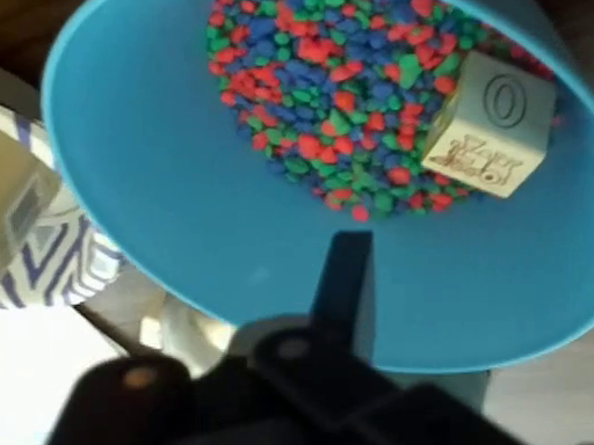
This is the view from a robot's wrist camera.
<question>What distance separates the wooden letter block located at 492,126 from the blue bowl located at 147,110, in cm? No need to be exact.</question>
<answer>11</answer>
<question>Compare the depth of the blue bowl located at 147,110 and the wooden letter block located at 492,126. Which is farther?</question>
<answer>blue bowl</answer>
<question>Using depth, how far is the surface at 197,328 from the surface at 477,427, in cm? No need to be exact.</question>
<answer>29</answer>
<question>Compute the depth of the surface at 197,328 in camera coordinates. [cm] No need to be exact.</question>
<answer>37</answer>
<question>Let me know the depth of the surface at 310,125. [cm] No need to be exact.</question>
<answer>29</answer>
